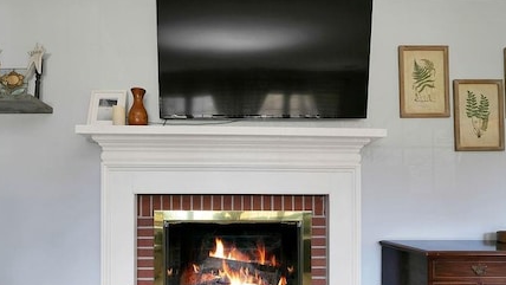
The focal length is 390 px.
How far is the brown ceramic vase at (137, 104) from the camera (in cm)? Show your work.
Opposite edges: (137, 86), (137, 125)
Real size: about 22.4 cm
Size in the image = 125 - 86 = 39 px
Depth = focal length * real size / size in the image = 390 * 22.4 / 39 = 224.0 cm
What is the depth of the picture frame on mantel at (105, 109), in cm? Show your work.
Opposite edges: (88, 107), (126, 107)
Real size: about 23.3 cm
Size in the image = 126 - 88 = 38 px
Depth = focal length * real size / size in the image = 390 * 23.3 / 38 = 239.1 cm
